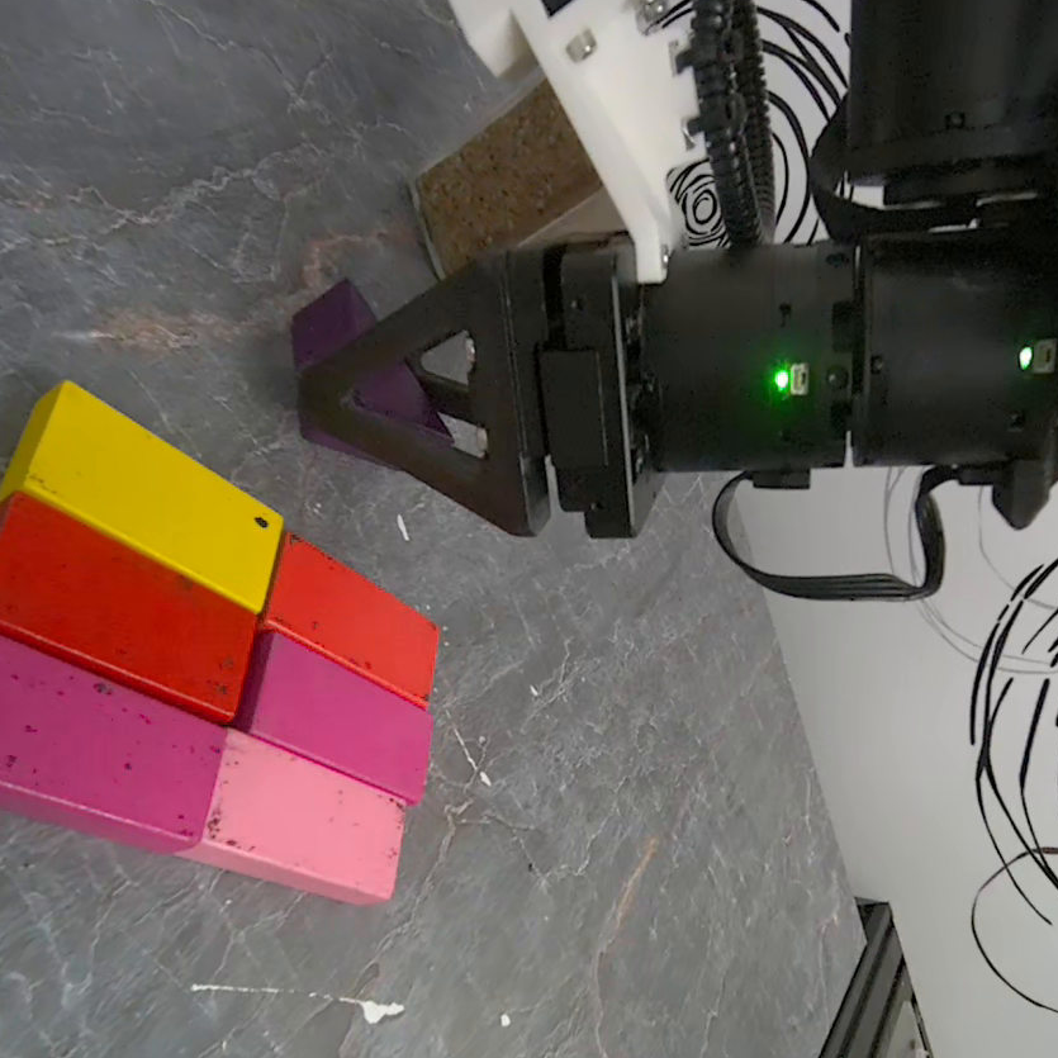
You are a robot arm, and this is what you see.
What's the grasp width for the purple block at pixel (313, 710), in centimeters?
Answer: To fit around the purple block at pixel (313, 710), the fingers should spread 2.7 cm.
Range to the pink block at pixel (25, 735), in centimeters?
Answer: The pink block at pixel (25, 735) is at a depth of 17.4 cm.
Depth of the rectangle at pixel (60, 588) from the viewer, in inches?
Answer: Along the camera's viewing axis, the rectangle at pixel (60, 588) is 7.3 in out.
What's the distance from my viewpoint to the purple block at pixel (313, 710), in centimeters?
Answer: Measured from the camera, the purple block at pixel (313, 710) is 23.7 cm away.
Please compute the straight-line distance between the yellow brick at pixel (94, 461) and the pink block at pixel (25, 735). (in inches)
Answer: The Euclidean distance from the yellow brick at pixel (94, 461) to the pink block at pixel (25, 735) measures 2.5 in.
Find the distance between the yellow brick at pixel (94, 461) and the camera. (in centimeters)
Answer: The yellow brick at pixel (94, 461) is at a depth of 20.0 cm.
